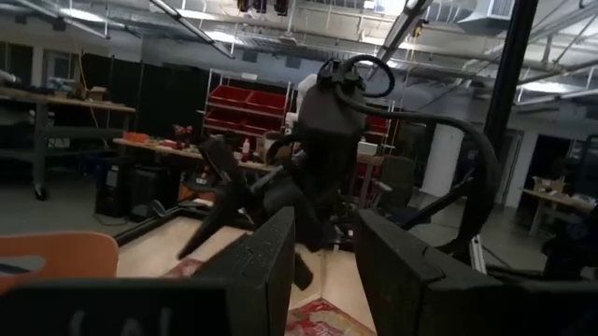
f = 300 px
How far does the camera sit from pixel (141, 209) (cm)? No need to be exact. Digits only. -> 282
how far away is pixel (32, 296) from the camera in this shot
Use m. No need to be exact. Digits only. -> 0.03
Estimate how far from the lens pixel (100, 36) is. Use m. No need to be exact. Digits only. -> 4.49
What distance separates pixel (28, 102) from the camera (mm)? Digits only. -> 3045
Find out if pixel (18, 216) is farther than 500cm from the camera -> no
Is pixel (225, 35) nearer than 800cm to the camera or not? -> yes
